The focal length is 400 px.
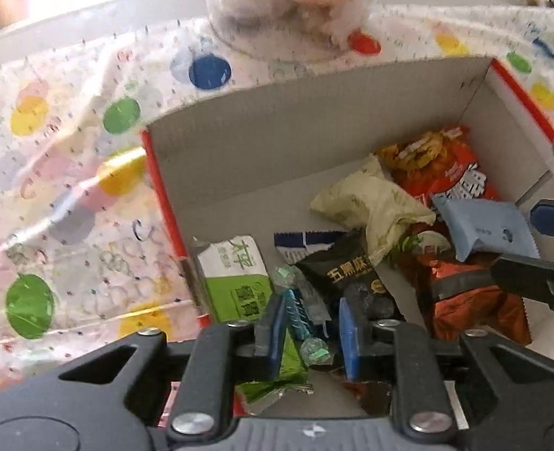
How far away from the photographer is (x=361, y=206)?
0.284 meters

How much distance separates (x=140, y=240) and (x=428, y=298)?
0.715ft

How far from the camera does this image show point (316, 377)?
0.263 metres

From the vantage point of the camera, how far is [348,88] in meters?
0.266

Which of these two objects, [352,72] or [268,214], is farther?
[268,214]

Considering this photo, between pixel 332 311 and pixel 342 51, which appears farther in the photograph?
pixel 342 51

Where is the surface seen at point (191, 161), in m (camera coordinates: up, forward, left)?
(0.042, 0.265, 0.057)

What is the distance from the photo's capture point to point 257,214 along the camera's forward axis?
31.8 centimetres

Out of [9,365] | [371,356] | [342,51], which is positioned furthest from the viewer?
[342,51]

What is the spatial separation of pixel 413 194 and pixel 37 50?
452 millimetres

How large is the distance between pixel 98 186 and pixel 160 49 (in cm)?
17.8

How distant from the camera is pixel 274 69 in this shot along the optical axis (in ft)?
1.302

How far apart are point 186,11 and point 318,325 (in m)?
0.394

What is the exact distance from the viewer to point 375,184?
0.928 feet

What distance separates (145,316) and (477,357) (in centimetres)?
24.4

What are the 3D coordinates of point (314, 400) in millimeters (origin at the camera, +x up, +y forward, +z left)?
(-118, 256, -24)

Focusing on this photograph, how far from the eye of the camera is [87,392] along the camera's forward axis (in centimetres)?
6.6

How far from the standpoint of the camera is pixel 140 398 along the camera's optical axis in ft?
0.247

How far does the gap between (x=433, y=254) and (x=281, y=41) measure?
0.917 ft

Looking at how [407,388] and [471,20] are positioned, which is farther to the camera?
[471,20]

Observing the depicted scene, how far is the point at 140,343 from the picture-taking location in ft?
0.313

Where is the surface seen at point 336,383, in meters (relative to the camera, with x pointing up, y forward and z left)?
(-0.108, 0.262, -0.039)

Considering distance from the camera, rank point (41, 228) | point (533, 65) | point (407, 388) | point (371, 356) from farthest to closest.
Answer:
point (533, 65), point (41, 228), point (371, 356), point (407, 388)
